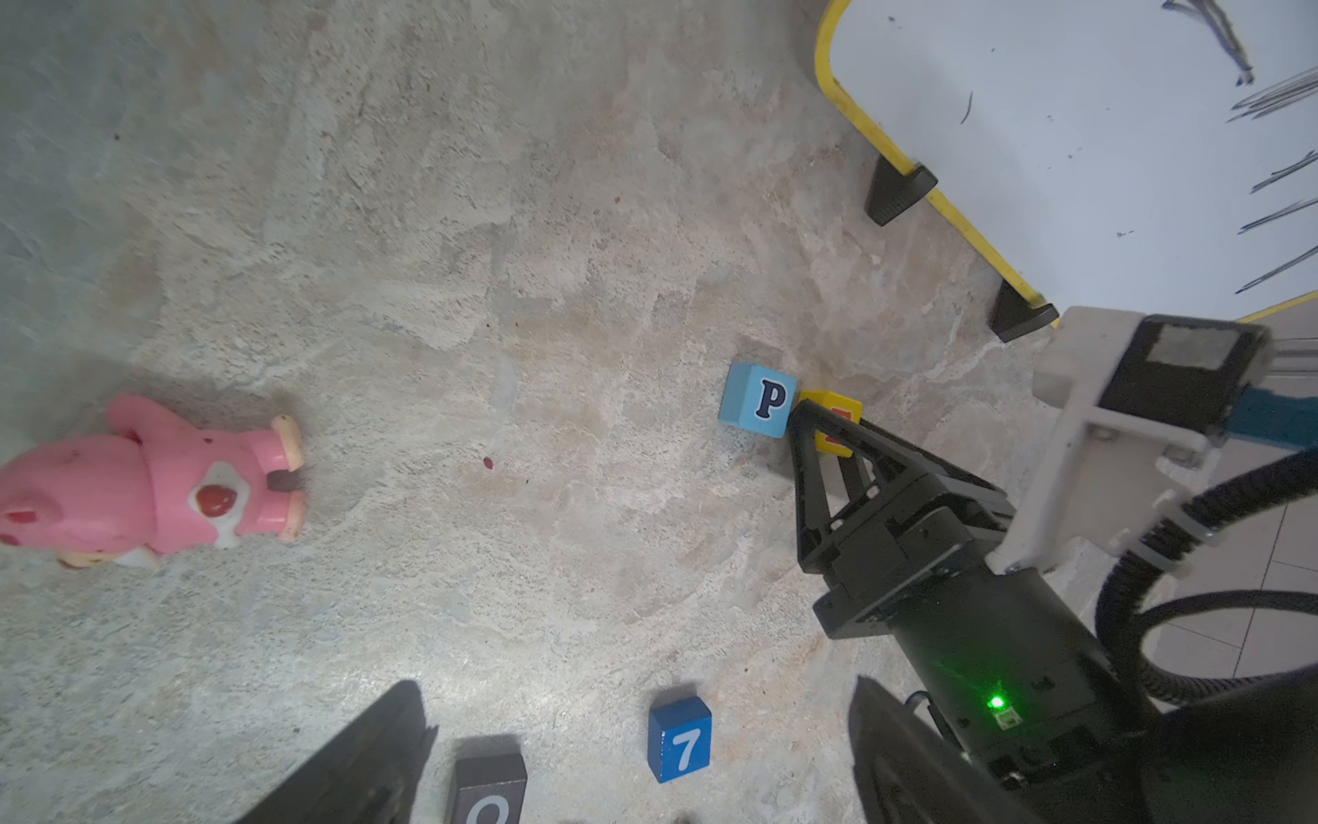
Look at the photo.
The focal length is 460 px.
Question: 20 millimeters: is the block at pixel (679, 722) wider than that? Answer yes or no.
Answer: yes

